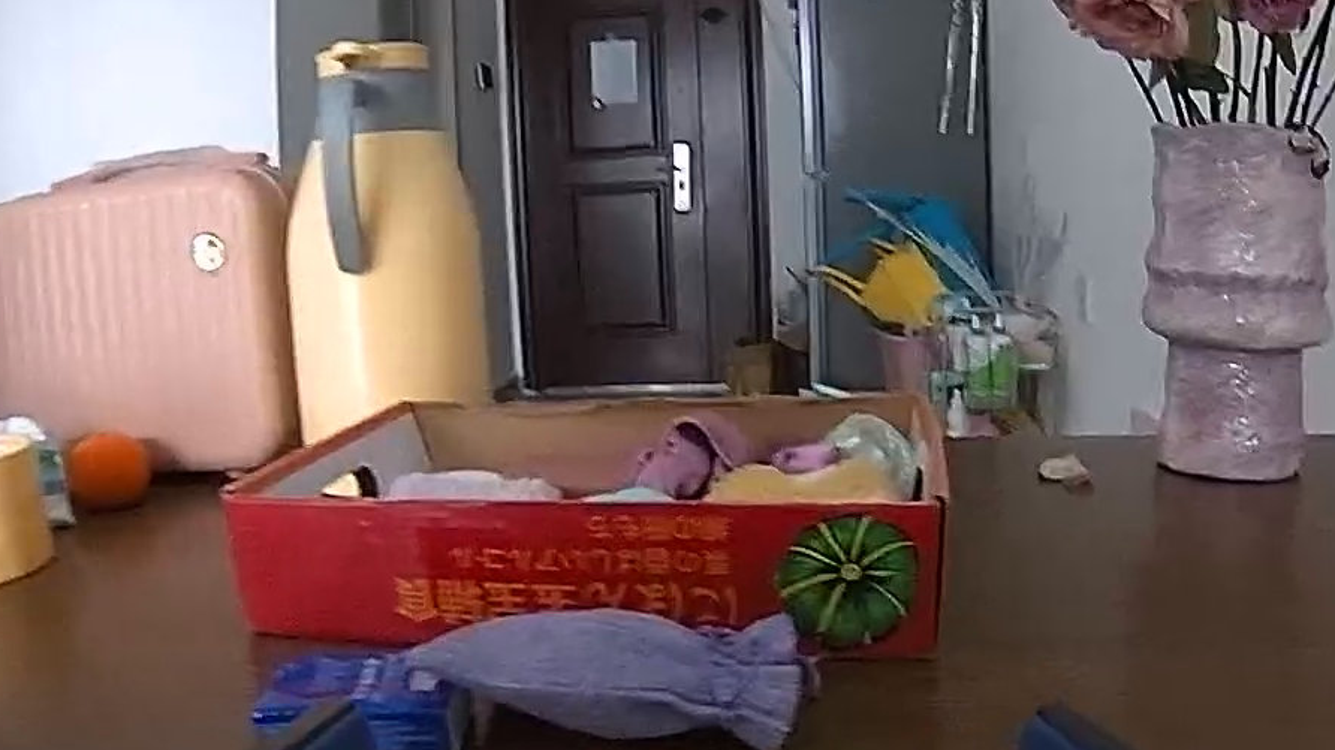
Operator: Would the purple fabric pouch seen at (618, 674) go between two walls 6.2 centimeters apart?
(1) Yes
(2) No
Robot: (1)
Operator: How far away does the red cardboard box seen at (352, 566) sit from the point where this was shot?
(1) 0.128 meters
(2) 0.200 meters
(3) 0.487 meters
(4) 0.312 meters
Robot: (3)
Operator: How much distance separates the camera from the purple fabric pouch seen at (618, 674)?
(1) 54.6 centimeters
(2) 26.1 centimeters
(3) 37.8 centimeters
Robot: (3)
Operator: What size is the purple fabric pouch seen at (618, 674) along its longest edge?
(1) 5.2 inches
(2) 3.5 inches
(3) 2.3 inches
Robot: (1)
